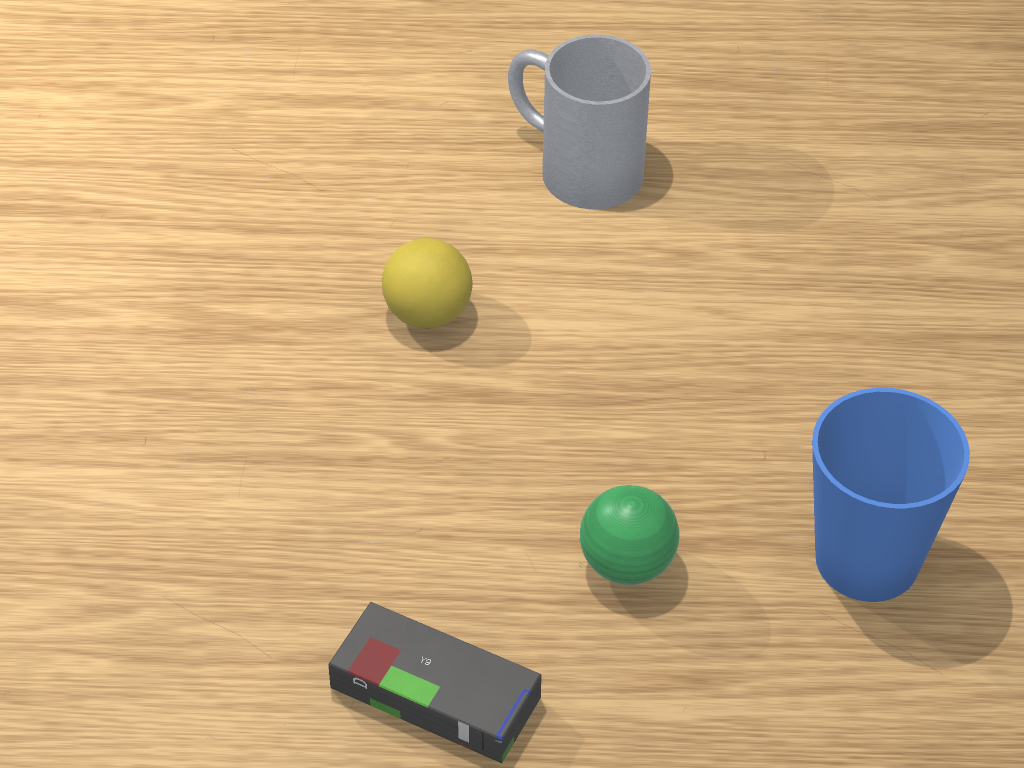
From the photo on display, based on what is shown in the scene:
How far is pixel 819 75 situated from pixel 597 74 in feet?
0.608

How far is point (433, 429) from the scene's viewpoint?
1377 millimetres

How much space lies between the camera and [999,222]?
1.499 m

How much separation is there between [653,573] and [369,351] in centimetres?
25.5

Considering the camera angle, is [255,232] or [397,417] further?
[255,232]

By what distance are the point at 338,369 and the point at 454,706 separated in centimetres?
27.5

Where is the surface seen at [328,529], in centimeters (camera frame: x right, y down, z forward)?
(-10.7, 8.5, 132.6)

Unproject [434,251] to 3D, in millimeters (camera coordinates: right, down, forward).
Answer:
(-48, -82, 1398)

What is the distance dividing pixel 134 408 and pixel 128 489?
0.063 m

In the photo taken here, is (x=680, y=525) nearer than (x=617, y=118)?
Yes

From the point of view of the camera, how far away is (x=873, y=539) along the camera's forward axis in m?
1.238

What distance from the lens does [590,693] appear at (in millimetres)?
1253

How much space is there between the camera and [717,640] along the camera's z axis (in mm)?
1277

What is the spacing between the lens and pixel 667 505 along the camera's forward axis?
4.205 feet

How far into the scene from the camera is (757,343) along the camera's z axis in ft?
4.678

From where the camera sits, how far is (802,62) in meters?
1.603

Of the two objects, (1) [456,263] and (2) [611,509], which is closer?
(2) [611,509]

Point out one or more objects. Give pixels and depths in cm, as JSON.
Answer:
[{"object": "ball", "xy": [629, 535], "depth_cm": 126.1}, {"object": "mug", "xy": [585, 131], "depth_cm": 145.3}]
